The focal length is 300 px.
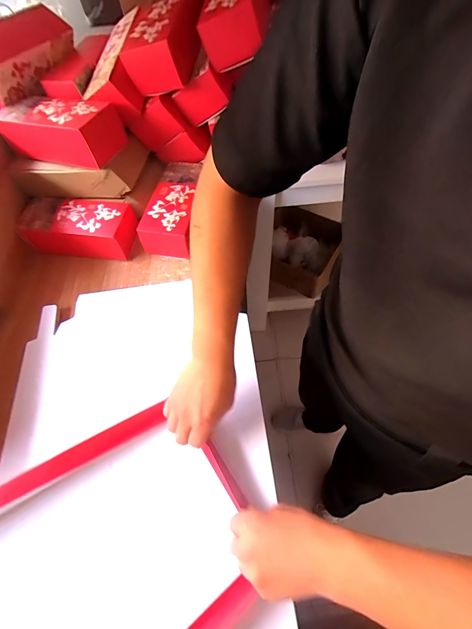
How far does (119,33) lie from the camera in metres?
0.55

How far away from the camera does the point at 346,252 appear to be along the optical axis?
0.27 meters

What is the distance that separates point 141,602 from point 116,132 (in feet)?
2.18

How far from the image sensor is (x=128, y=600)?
1.073ft

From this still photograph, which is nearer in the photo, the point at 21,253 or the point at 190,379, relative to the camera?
the point at 190,379

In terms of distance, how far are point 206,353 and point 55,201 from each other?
46.3 cm

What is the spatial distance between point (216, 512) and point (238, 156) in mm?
407

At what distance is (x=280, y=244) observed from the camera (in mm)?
1191

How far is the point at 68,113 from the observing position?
18.95 inches

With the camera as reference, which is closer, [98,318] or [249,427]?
[249,427]

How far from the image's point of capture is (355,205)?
23.7cm

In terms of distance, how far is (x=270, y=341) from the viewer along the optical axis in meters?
1.29

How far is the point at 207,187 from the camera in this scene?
315 mm

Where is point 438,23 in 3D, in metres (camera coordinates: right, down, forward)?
(0.100, -0.144, 0.150)

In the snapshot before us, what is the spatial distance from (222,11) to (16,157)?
1.379 feet

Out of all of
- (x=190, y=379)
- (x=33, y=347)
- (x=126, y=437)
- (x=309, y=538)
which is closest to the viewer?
(x=309, y=538)

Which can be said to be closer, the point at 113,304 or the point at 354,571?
the point at 354,571

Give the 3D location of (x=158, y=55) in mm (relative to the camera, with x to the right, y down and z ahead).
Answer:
(-126, -421, 493)

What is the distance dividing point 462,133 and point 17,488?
0.51 m

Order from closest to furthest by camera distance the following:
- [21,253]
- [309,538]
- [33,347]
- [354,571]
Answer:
[354,571] → [309,538] → [33,347] → [21,253]

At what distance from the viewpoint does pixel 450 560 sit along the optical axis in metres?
0.23

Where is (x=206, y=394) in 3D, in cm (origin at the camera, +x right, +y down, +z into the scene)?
(-3.4, 9.2, 35.1)

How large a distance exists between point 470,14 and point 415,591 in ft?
1.17
